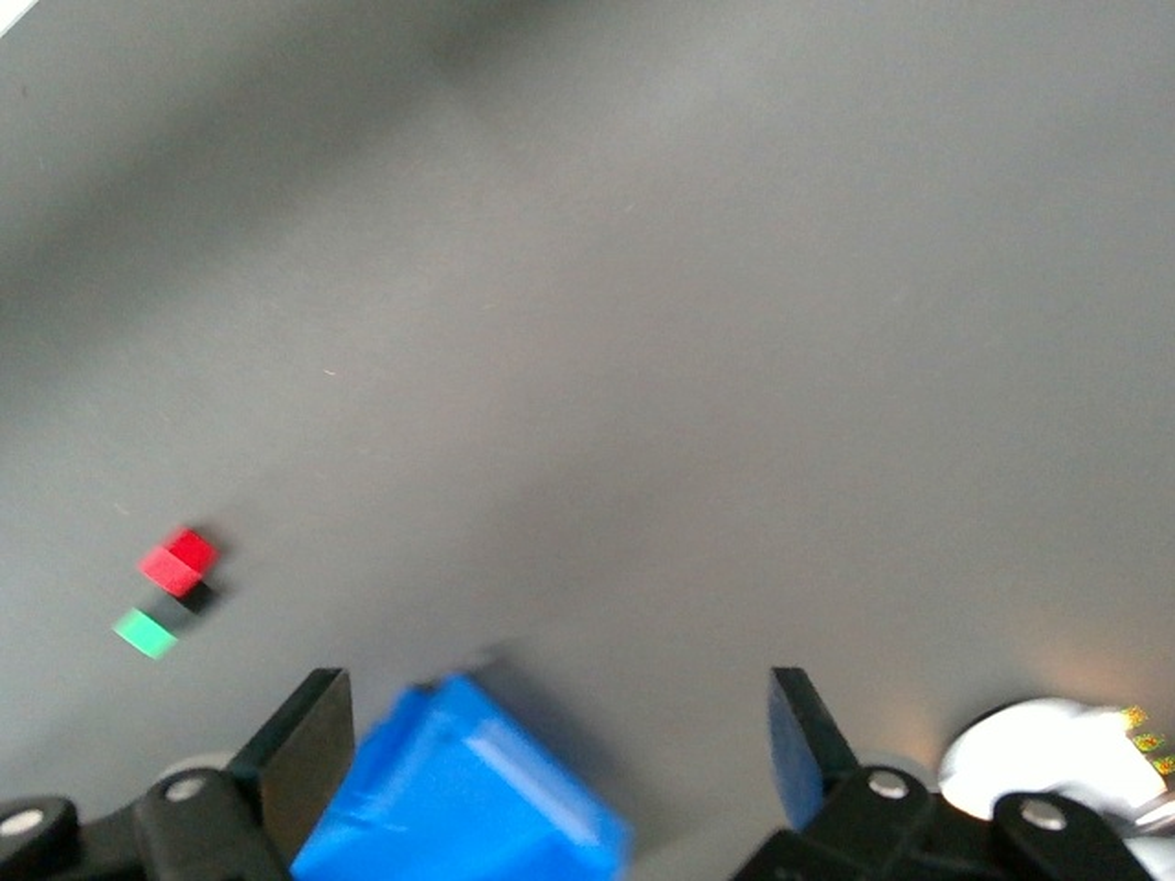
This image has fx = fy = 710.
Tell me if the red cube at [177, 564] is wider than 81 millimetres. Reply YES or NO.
NO
